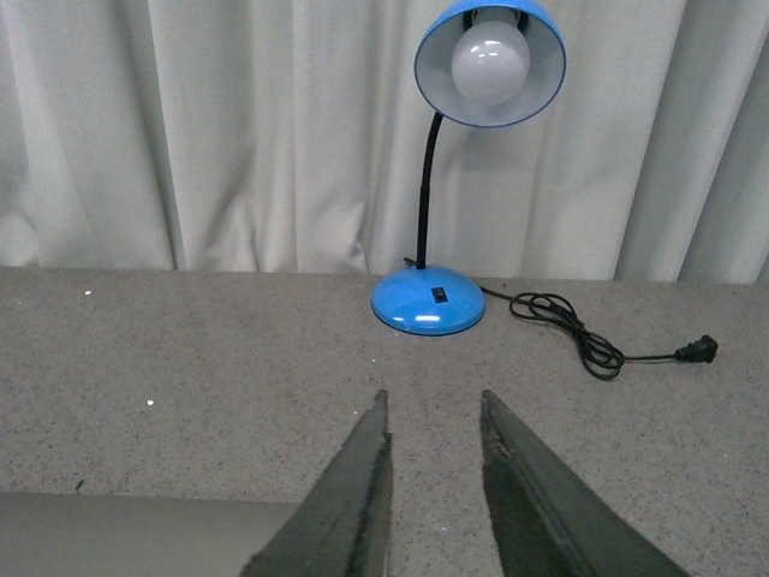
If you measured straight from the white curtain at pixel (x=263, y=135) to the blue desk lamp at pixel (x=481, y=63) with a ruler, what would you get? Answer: Measured in 3D, the distance from the white curtain at pixel (x=263, y=135) to the blue desk lamp at pixel (x=481, y=63) is 13.2 inches.
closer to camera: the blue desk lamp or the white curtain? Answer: Of the blue desk lamp and the white curtain, the camera is closer to the blue desk lamp.
